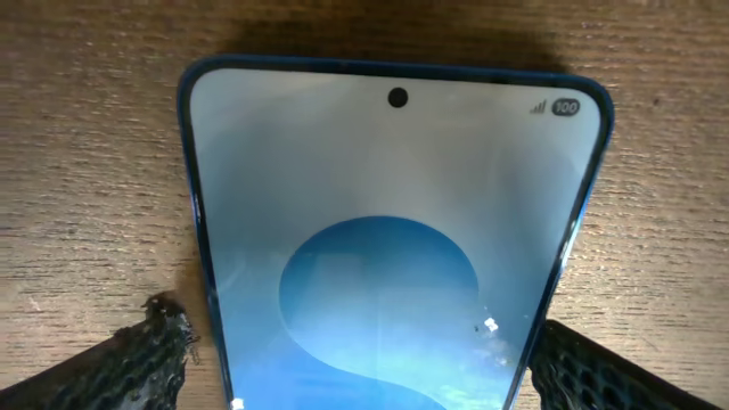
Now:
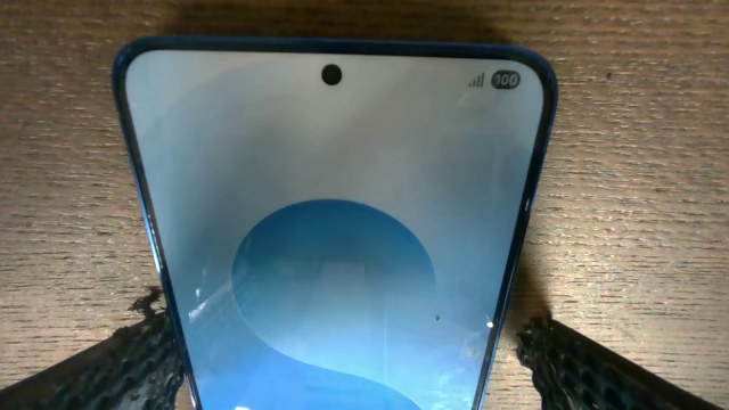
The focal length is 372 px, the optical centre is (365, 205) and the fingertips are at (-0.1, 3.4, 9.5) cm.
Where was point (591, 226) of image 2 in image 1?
[625, 242]
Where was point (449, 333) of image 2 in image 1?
[485, 343]
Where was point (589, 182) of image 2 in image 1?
[627, 202]
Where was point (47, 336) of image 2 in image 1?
[81, 341]
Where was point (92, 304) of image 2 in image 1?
[130, 310]
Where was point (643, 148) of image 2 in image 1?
[680, 171]
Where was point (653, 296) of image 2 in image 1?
[677, 309]
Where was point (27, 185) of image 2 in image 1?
[74, 193]
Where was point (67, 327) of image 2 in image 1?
[102, 332]
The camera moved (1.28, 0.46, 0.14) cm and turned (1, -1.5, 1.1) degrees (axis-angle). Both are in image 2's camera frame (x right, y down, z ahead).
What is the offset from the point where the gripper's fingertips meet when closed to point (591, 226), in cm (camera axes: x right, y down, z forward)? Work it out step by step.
Same point in image 1: (625, 242)
Lens distortion: small
Corrected for the turn = (625, 242) rotated by (-1, 1.5, -1.1) degrees = (641, 244)
Parallax in x = 641 − 591 = 50 px
Pixels from centre = 641 − 365 = 276 px
Depth = (focal length × move right − pixels from centre × move ahead) ÷ parallax = (372 × 1.28 − 276 × 0.14) ÷ 50 = (476.16 − 38.64) ÷ 50 = 437.52 ÷ 50 = 8.8 cm
Right of the camera = (x − centre x) × depth ÷ focal length = (591 − 365) × 8.8 ÷ 372 = 5.3 cm
Down from the camera = (y − centre y) × depth ÷ focal length = (226 − 205) × 8.8 ÷ 372 = 0.5 cm
From the fingertips = (right, down, depth) − fingertips = (5.3, 0.5, 8.8) − (-0.1, 3.4, 9.5) = (5.4, -2.9, -0.7) cm
If I closed now, would that point be between the fingertips? no
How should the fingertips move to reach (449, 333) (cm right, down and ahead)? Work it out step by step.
Same point in image 1: (485, 343)
Lens distortion: small
Corrected for the turn = (485, 343) rotated by (-1, 1.5, -1.1) degrees = (499, 349)
Parallax in x = 499 − 449 = 50 px
Pixels from centre = 499 − 365 = 134 px
Depth = (focal length × move right − pixels from centre × move ahead) ÷ parallax = (372 × 1.28 − 134 × 0.14) ÷ 50 = (476.16 − 18.76) ÷ 50 = 457.4 ÷ 50 = 9.1 cm
Right of the camera = (x − centre x) × depth ÷ focal length = (449 − 365) × 9.1 ÷ 372 = 2.1 cm
Down from the camera = (y − centre y) × depth ÷ focal length = (333 − 205) × 9.1 ÷ 372 = 3.1 cm
From the fingertips = (right, down, depth) − fingertips = (2.1, 3.1, 9.1) − (-0.1, 3.4, 9.5) = (2.2, -0.3, -0.4) cm
If I closed now, would that point be between the fingertips? maybe
